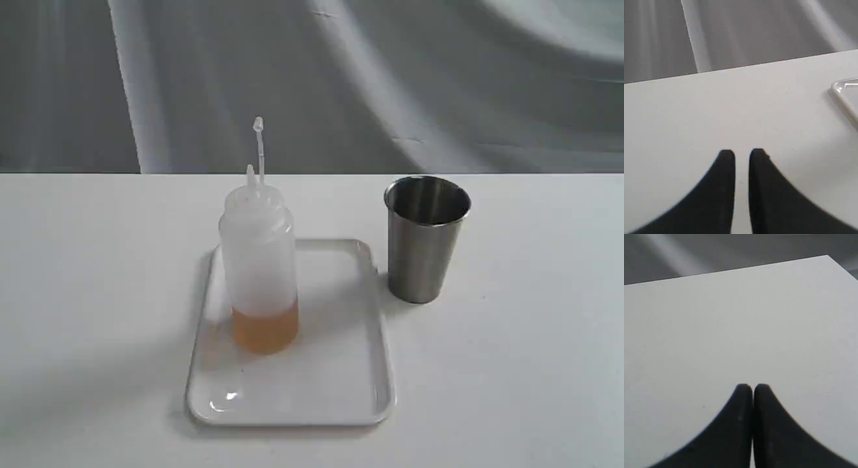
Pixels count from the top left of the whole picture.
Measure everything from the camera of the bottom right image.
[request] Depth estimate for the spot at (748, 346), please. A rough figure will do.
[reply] 44 centimeters
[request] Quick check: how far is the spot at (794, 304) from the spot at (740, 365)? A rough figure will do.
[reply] 20 centimeters
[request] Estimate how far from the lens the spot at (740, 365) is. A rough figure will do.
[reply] 40 centimeters
